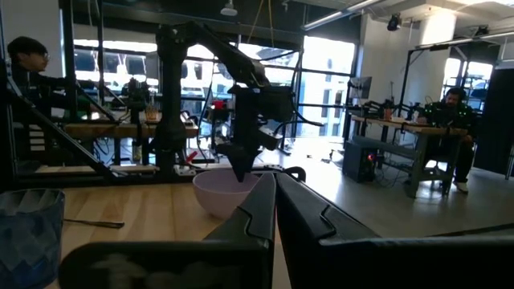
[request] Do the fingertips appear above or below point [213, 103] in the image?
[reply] below
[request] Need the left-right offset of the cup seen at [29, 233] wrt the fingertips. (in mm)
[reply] 285 mm to the left
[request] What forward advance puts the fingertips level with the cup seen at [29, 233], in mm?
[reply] around 159 mm
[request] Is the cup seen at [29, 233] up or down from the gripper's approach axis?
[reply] down
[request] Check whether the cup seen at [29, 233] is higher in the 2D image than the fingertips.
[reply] no
